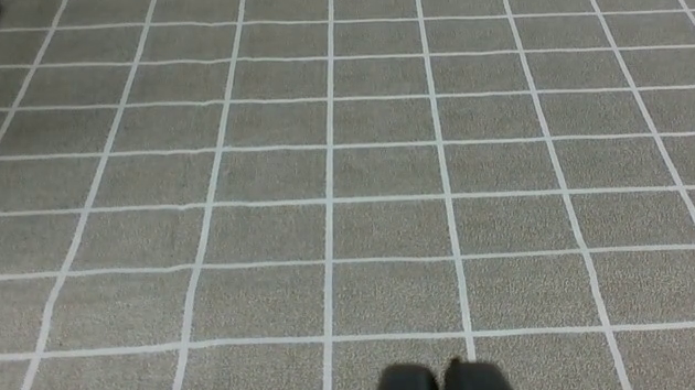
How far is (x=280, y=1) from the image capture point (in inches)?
21.76

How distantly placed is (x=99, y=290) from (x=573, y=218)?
181 millimetres

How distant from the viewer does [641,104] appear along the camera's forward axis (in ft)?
1.508

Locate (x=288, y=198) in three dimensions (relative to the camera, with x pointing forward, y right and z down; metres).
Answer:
(0.407, -0.024, 0.002)

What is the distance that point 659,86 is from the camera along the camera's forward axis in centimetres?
47.0

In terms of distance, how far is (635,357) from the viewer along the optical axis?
1.087 ft

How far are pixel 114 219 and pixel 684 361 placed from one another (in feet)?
0.726

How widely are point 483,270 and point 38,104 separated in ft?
0.762

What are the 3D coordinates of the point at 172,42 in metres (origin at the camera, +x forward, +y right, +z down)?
(0.519, -0.089, -0.078)

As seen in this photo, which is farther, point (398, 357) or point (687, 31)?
point (687, 31)

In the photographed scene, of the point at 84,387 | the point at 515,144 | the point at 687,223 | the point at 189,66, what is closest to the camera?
the point at 84,387

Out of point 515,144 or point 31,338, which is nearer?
point 31,338

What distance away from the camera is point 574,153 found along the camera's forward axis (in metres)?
0.427

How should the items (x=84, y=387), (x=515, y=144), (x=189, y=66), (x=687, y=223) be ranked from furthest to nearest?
(x=189, y=66)
(x=515, y=144)
(x=687, y=223)
(x=84, y=387)

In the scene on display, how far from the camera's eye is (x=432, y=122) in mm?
450

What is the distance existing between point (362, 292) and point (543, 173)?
105mm

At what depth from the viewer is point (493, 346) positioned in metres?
0.337

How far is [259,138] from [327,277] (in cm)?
9.9

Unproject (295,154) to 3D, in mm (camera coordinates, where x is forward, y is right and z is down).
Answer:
(433, -22, -17)

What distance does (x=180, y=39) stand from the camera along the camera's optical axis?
0.523 m

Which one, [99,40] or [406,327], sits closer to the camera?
[406,327]

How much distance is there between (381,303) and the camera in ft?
1.163

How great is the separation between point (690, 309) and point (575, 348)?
48 millimetres
